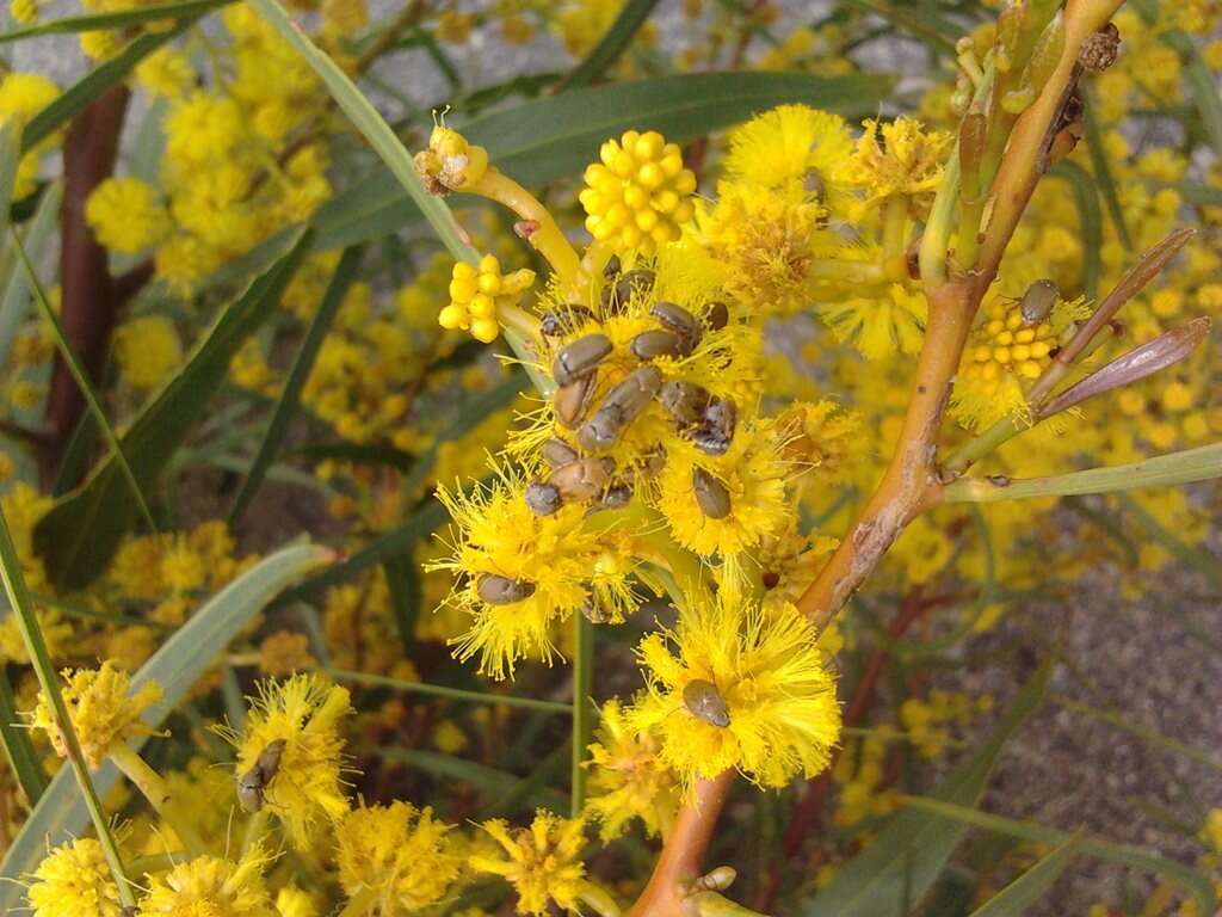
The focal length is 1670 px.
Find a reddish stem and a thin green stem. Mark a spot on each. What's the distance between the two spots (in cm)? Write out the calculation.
Reddish stem: pixel (82, 262), depth: about 17.1 cm
Thin green stem: pixel (81, 379), depth: about 12.9 cm
Difference in the image plane: about 1.9 cm
Depth difference = 17.1 - 12.9 = 4.2 cm
Total distance = sqrt(difference in the image plane^2 + depth difference^2) = sqrt(1.9^2 + 4.2^2) = 4.6 cm
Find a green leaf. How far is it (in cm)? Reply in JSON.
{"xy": [590, 122], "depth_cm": 15.3}
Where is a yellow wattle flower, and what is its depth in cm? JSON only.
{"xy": [639, 194], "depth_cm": 10.2}
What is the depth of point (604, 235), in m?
0.103
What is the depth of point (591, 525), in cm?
10.3
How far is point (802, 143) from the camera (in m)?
0.115
